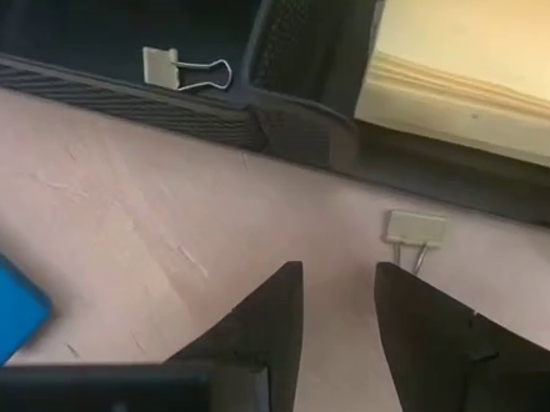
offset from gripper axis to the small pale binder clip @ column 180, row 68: 0.049 m to the left / 0.054 m up
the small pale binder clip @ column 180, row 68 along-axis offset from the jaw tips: 0.034 m
